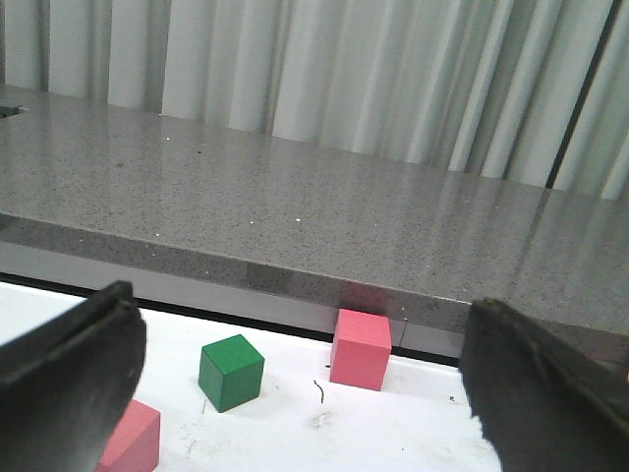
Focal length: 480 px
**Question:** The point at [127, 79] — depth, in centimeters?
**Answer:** 118.4

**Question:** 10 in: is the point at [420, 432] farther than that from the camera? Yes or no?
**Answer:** yes

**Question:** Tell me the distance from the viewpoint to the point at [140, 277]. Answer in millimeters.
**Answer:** 609

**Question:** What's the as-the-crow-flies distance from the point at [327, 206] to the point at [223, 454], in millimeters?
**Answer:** 436

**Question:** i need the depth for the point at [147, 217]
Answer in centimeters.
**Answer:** 64.5

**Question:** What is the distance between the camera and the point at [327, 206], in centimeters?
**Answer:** 79.5

